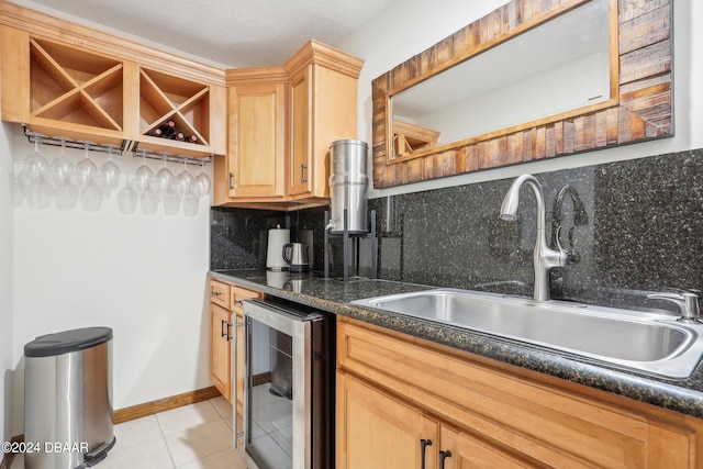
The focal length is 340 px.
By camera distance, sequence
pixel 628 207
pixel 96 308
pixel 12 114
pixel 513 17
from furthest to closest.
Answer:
pixel 96 308 → pixel 12 114 → pixel 513 17 → pixel 628 207

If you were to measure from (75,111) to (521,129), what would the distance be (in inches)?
95.5

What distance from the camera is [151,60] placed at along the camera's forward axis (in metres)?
2.03

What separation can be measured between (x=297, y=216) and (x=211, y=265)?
729 millimetres

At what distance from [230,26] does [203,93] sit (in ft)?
1.45

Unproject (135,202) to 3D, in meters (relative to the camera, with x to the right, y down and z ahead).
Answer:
(-1.41, -0.21, 2.24)

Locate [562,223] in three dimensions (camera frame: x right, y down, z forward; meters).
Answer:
(0.73, -0.04, 1.19)

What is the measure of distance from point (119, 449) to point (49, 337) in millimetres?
722

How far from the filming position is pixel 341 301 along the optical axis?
1.21 metres

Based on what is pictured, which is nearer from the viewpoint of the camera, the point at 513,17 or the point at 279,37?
the point at 513,17

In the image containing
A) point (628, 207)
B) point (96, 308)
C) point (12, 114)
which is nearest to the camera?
point (628, 207)

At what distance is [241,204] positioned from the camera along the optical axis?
8.24ft

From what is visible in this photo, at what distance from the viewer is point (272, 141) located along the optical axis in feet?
7.39

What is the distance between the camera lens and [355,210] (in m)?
1.87

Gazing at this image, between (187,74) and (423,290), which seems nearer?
(423,290)

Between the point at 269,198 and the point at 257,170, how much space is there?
0.20 meters

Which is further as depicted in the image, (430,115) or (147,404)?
(147,404)

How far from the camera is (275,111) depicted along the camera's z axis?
224cm

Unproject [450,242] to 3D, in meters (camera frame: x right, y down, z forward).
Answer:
(0.45, 0.03, 1.56)

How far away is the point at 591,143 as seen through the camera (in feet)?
3.67

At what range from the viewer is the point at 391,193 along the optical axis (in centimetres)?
192

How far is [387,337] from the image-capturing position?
39.4 inches

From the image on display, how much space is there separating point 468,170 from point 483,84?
1.21ft
